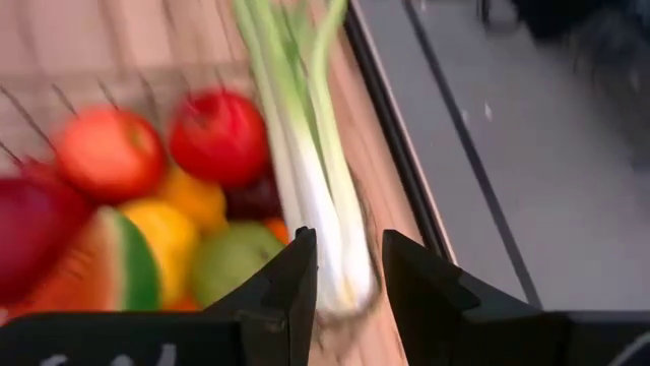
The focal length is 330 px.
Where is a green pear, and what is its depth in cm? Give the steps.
Pixel: (234, 254)
Endpoints: (191, 287), (266, 228)
Apparent size = sqrt((266 - 191)^2 + (287 - 228)^2) = 95 px
Physical size: about 6.3 cm
Distance from the camera = focal length * physical size / apparent size = 330 * 6.3 / 95 = 21.9 cm
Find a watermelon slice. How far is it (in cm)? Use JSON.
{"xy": [103, 278], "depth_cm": 17.4}
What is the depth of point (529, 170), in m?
1.733
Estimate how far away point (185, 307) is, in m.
0.235
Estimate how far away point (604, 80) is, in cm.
215.3
